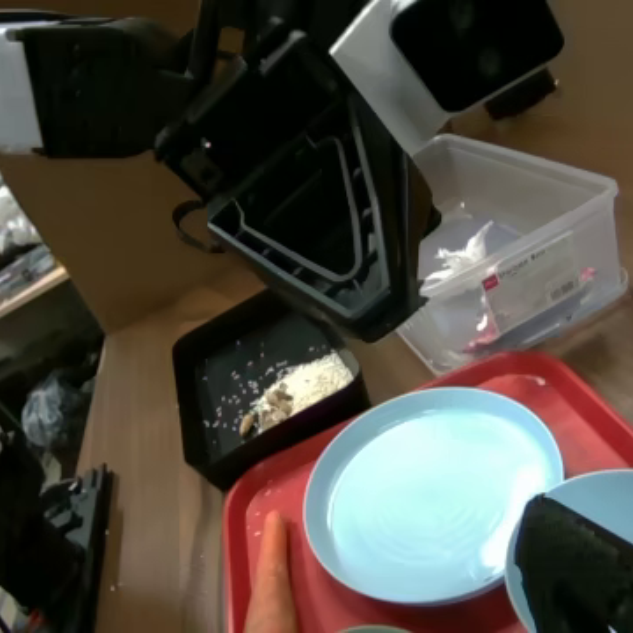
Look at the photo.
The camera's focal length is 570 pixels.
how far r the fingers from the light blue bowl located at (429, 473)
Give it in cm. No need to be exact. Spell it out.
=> Thirty-seven centimetres.
